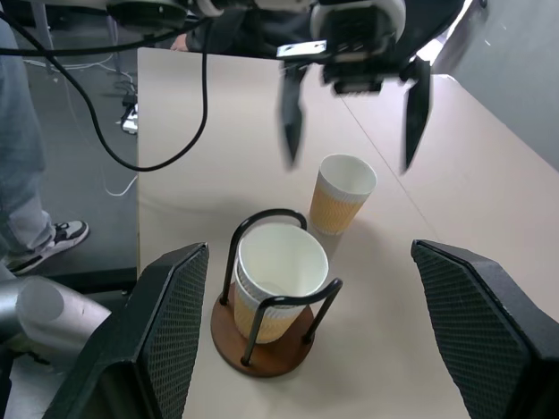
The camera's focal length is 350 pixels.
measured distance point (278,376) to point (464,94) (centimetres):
89
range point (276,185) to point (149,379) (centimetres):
44
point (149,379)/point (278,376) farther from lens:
point (278,376)
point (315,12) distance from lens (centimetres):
25
